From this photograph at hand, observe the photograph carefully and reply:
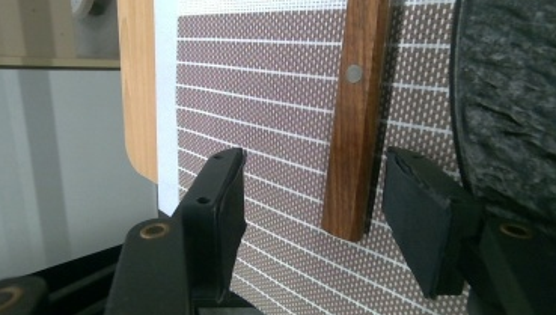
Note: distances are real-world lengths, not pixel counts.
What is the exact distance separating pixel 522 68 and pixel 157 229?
8.5 cm

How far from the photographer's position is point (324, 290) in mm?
146

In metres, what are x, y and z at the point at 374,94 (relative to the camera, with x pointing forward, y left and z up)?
(0.107, -0.032, 0.021)

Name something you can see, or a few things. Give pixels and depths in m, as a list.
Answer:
- wooden handle (354, 118): 0.110 m

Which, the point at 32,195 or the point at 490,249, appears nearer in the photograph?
the point at 490,249

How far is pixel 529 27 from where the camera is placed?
67mm

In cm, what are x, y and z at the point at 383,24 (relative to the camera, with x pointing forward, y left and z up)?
(9.7, -3.2, 4.0)

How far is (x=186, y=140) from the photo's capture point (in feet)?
0.65

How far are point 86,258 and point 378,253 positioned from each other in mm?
1079

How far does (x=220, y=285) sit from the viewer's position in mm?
75

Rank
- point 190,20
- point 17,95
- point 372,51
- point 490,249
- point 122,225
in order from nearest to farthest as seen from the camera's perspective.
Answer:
point 490,249
point 372,51
point 190,20
point 17,95
point 122,225

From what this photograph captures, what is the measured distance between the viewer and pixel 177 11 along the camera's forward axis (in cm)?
18.2

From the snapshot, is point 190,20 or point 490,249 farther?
point 190,20

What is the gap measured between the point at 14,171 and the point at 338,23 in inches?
46.38

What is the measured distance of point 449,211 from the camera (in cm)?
6.6

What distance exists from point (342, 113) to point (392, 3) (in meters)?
0.04

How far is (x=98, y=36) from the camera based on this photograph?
164.7cm

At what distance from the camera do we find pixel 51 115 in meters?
1.01
